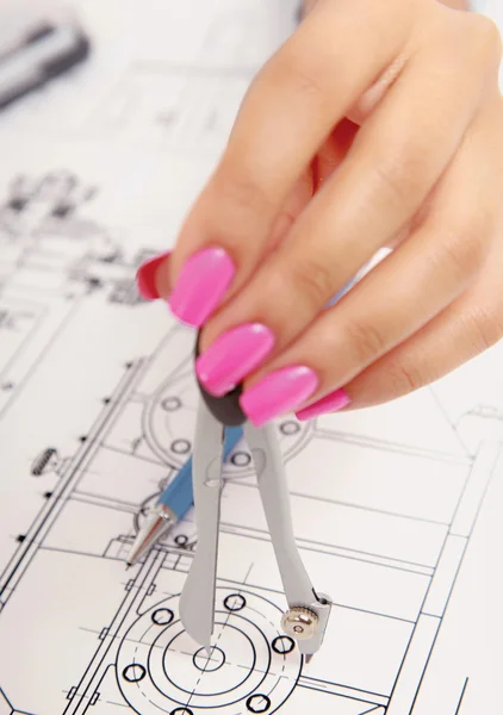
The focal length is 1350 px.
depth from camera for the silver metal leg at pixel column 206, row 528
26.9 cm
